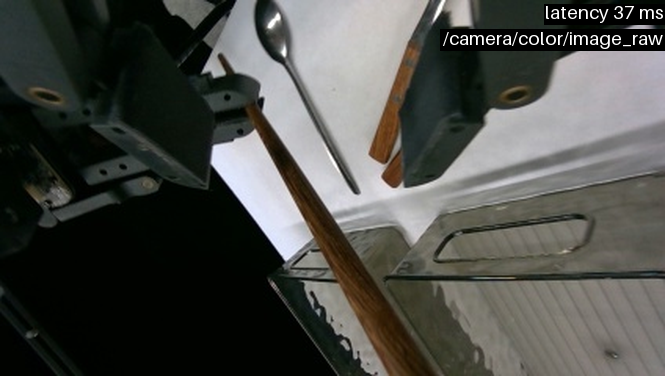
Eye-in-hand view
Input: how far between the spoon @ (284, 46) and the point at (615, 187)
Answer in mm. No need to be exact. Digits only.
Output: 241
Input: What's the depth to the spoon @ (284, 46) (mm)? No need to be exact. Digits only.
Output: 278
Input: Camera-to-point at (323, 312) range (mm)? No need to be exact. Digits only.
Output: 409
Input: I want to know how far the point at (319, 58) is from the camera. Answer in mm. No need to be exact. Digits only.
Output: 263
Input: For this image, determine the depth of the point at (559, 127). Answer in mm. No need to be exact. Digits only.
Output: 180
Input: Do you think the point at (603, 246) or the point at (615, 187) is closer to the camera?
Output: point at (603, 246)
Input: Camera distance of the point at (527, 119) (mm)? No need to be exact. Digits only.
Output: 188
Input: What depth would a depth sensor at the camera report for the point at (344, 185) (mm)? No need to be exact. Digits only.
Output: 327
